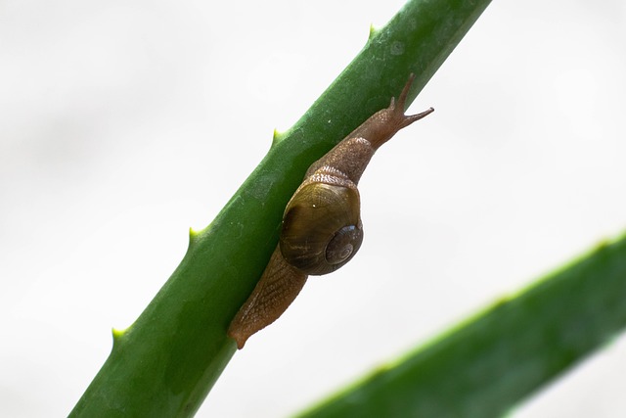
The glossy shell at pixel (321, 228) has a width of 12 mm.
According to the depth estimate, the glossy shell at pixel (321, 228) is 152 mm from the camera.
